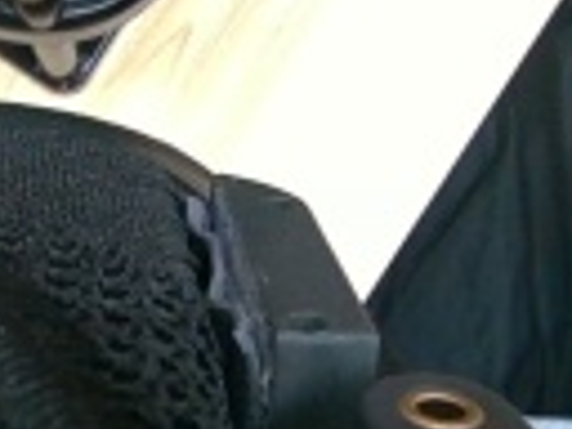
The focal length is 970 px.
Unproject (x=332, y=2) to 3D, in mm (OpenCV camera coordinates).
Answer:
(18, -89, 425)

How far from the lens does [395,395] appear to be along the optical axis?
85 mm

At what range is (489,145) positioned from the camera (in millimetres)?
513

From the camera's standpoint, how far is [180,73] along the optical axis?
1.359 feet

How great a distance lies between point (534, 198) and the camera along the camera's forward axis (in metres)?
0.509

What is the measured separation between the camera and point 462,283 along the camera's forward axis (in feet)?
1.654

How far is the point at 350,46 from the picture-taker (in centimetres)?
42.6

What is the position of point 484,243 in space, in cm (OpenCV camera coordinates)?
(9.5, 1.5, 50.5)

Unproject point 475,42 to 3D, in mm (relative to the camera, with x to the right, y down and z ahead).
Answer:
(77, -72, 434)

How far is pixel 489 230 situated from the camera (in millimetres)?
505

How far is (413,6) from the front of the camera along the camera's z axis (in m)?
0.431

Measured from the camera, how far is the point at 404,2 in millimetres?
430
